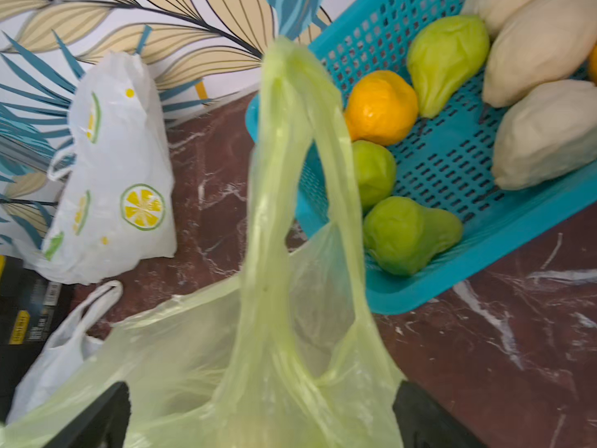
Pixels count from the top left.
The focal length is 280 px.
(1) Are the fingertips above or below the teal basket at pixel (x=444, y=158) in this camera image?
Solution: The fingertips appear below the teal basket at pixel (x=444, y=158) in the camera image.
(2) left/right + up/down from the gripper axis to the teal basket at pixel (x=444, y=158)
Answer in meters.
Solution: It's 0.200 m to the right and 0.025 m up.
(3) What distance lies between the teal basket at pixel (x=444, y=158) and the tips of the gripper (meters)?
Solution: 0.320 m in a straight line.
